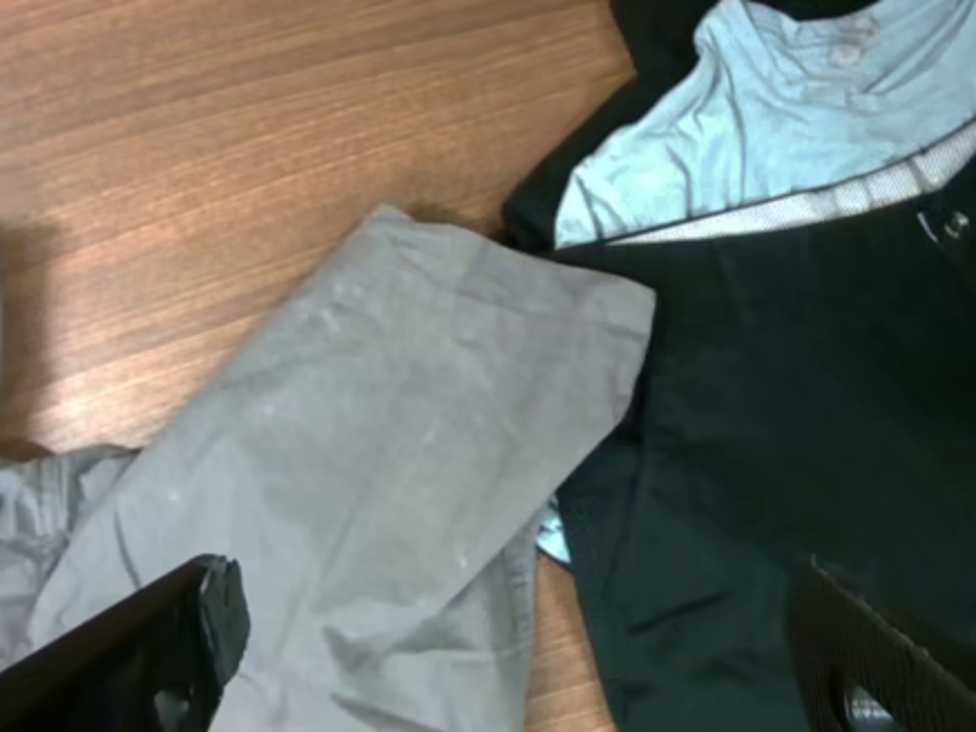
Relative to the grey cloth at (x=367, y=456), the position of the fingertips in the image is lower.
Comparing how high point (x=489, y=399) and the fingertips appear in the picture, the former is higher.
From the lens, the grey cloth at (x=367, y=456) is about 34.5 centimeters away.
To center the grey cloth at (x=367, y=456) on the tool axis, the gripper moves 7.2 centimeters left and 12.8 centimeters down.
